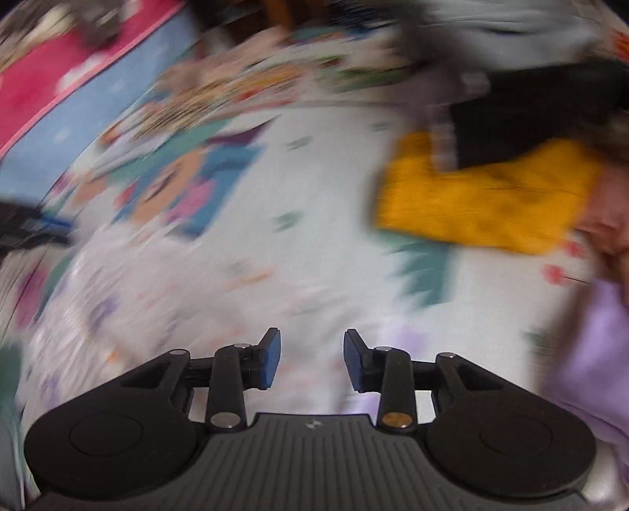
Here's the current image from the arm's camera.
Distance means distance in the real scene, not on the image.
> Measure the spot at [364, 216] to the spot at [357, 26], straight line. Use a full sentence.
Measured point to point, the spot at [364, 216] and the spot at [357, 26] are 86.7 centimeters apart.
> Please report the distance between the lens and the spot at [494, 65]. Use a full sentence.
The z-distance from the camera to the spot at [494, 65] is 20.2 centimeters.
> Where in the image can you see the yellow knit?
[483, 205]
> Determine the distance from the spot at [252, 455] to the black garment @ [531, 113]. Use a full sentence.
From the spot at [252, 455] to the black garment @ [531, 113] it is 30.1 centimeters.
